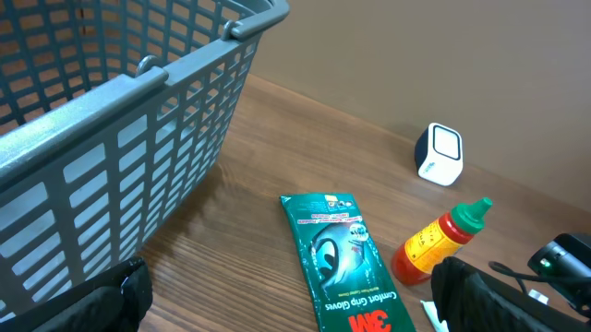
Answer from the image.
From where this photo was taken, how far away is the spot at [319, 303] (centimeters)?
38.0
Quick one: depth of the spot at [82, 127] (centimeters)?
12.8
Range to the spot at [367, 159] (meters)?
0.667
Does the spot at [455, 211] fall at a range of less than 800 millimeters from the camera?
Yep.
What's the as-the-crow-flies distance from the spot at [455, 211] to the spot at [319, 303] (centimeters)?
21.1
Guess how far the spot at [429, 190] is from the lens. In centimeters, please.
66.0
